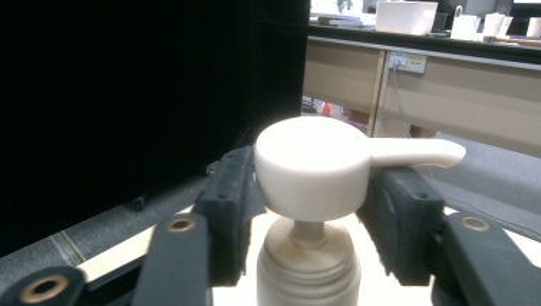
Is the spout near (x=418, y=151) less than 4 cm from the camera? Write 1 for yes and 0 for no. 0
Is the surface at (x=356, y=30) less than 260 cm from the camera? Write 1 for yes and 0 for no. 1
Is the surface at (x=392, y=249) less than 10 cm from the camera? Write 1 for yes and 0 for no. 1
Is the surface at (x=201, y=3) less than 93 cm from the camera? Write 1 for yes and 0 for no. 0
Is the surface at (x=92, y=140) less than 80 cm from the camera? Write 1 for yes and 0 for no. 0
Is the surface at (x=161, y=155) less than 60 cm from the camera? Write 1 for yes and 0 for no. 0
